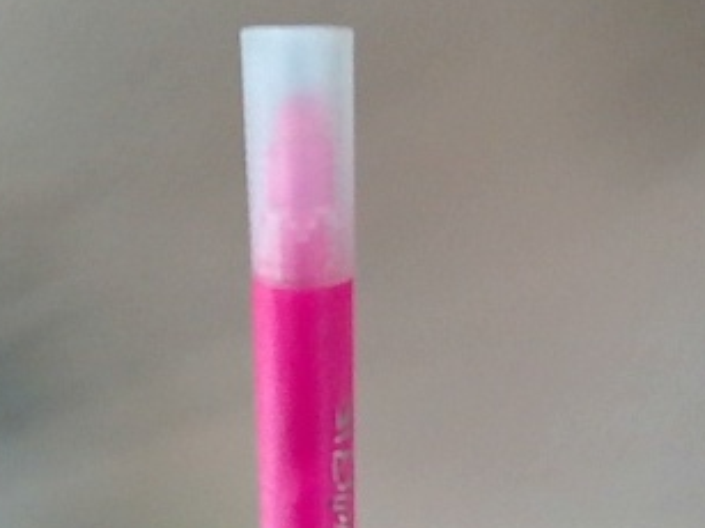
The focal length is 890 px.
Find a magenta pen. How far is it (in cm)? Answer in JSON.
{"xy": [295, 65], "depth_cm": 11.0}
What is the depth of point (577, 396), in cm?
38.7
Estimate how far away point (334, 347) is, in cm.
12.7
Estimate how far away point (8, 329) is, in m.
0.433
